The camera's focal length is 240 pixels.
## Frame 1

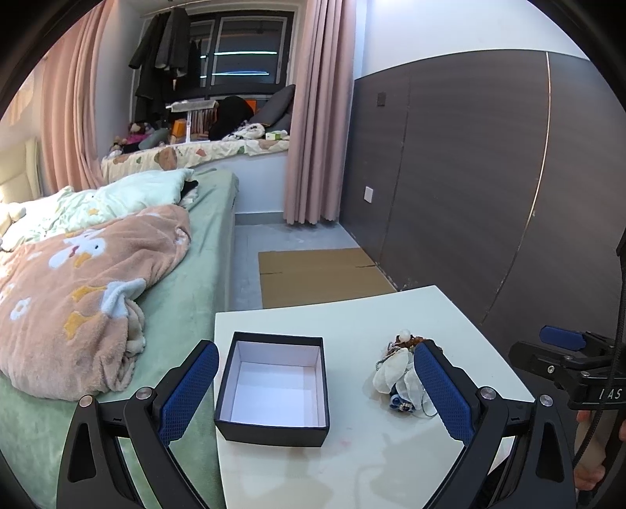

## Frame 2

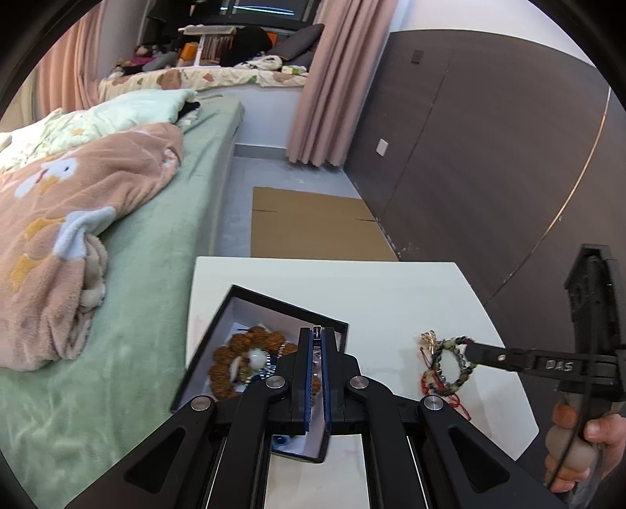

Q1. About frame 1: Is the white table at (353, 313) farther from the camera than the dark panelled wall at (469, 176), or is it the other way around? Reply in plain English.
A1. I'd go with the dark panelled wall.

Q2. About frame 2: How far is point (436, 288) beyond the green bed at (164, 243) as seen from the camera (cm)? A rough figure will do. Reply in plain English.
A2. Point (436, 288) is 7 cm farther back.

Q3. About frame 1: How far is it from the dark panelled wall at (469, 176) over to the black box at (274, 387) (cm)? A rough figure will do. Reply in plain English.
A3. They're about 89 cm apart.

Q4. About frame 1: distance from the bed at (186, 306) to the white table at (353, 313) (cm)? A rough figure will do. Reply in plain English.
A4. Somewhere around 29 cm.

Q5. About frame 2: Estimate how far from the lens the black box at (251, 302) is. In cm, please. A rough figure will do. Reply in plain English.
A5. Somewhere near 20 cm.

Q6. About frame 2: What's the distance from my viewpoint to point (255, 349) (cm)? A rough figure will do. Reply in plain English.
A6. 20 cm or so.

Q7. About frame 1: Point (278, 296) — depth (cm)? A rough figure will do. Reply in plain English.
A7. Roughly 113 cm.

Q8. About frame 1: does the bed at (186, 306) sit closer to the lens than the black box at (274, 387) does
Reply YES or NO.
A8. NO

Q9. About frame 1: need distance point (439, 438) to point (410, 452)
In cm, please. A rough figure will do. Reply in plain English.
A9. approx 4 cm

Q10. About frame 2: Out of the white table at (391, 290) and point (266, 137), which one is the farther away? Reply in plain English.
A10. Point (266, 137) is further.

